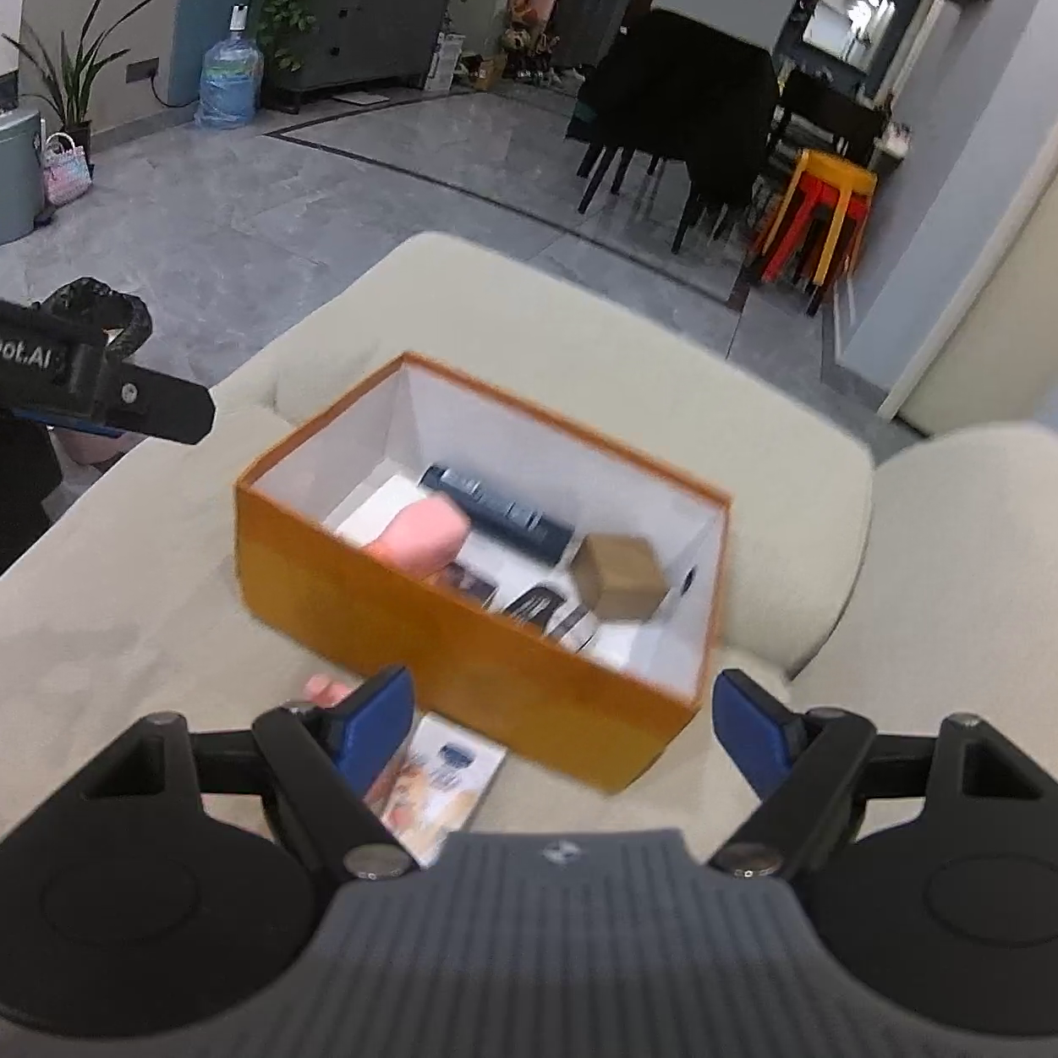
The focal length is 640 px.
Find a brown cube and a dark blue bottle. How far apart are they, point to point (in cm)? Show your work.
Brown cube: pixel (616, 581), depth ≈ 46.6 cm
Dark blue bottle: pixel (496, 513), depth ≈ 50.0 cm
Gap across the image ≈ 10.5 cm
Depth gap = 50.0 − 46.6 = 3.4 cm
Total distance = √(gap across the image² + depth gap²) = √(10.5² + 3.4²) = 11.0 cm
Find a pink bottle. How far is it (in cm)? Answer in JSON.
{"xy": [424, 534], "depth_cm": 41.1}
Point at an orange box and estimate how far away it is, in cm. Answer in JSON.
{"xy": [441, 636], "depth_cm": 34.8}
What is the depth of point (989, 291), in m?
1.391
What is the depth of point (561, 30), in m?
3.711
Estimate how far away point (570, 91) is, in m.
3.708
